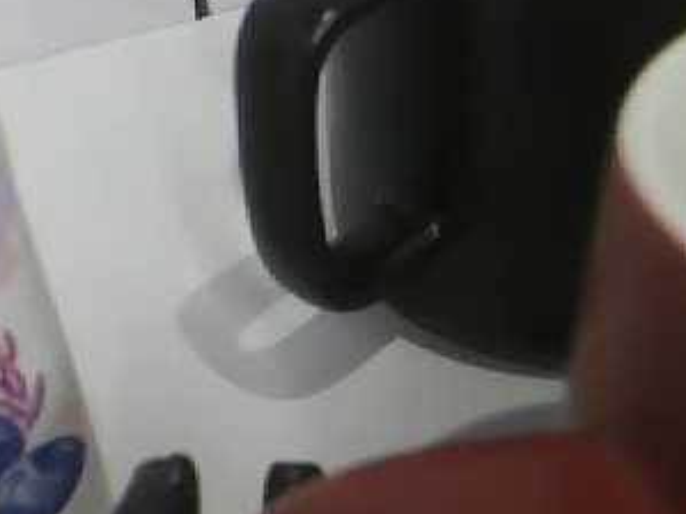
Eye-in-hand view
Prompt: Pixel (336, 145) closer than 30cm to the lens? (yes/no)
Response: yes

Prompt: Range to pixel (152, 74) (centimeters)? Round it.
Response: 30cm or so.

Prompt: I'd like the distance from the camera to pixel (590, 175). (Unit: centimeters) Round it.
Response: 17cm or so.

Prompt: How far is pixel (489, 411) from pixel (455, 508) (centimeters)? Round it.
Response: Around 11cm.

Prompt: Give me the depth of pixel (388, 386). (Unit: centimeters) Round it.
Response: 19cm or so.

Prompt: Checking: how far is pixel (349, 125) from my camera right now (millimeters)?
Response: Somewhere near 189mm.

